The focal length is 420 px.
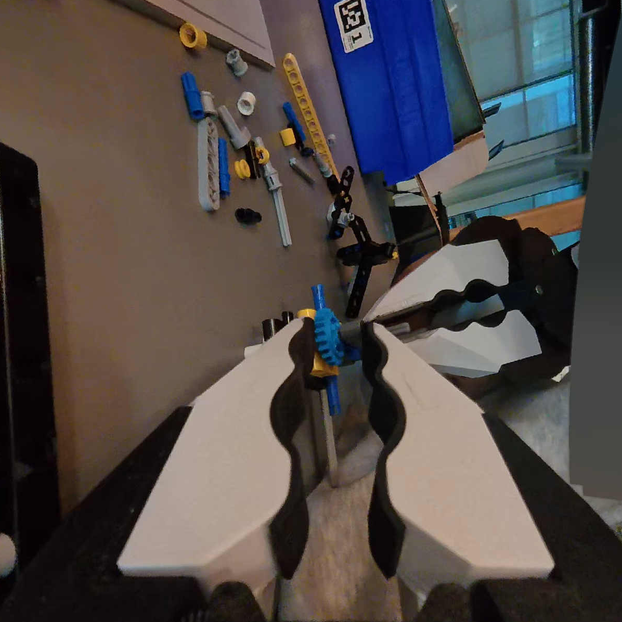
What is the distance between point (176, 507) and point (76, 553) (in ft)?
0.050

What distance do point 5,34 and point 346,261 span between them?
0.236 metres

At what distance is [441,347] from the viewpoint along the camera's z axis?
0.167 metres

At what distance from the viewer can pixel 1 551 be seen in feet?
0.221

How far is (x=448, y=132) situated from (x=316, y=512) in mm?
401

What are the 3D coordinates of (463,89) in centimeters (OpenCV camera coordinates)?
(16.6, -23.2, 47.5)

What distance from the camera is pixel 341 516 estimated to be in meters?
0.191

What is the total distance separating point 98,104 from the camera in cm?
12.9

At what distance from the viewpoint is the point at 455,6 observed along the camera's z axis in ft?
17.602

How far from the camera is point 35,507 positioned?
0.074 meters

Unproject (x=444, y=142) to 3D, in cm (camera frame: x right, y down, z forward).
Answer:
(14.1, -16.9, 45.1)

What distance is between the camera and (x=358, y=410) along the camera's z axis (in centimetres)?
27.3

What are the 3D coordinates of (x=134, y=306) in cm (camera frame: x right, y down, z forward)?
(-4.7, 0.0, 12.1)

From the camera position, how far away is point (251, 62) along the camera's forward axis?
0.809 feet

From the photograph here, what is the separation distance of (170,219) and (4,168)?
2.29 inches

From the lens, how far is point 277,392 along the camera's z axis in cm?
9.9
